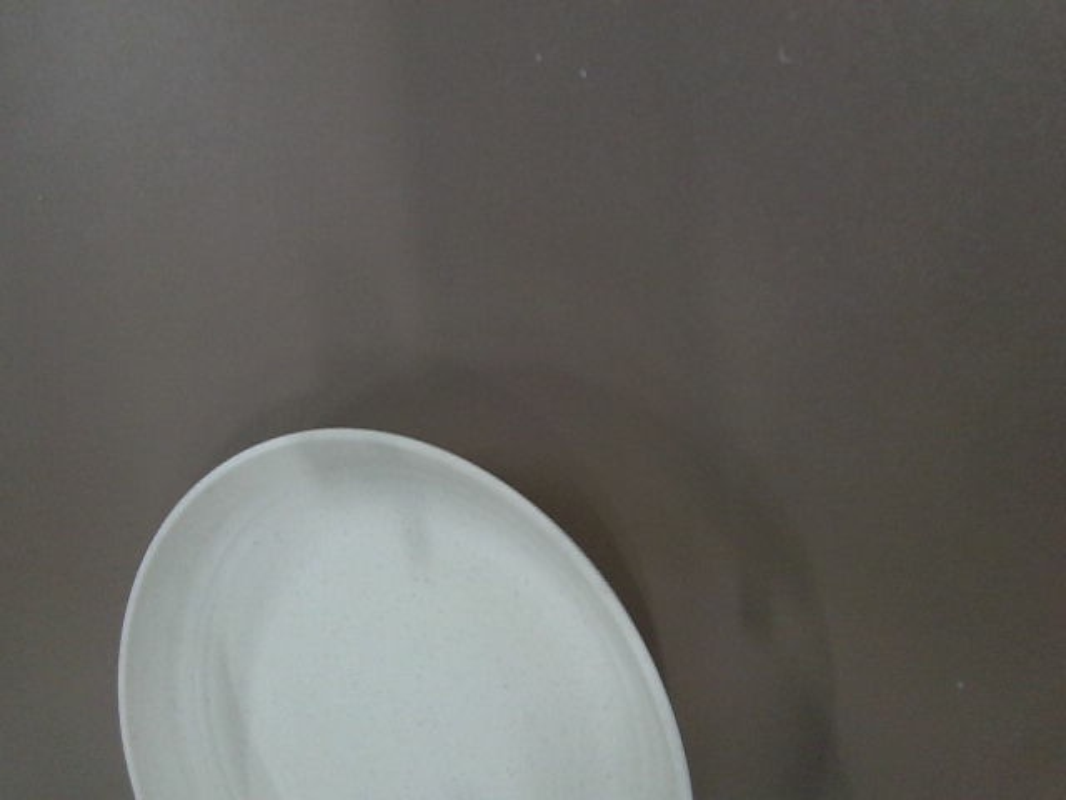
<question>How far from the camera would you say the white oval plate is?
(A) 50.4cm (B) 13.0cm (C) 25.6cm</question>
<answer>C</answer>
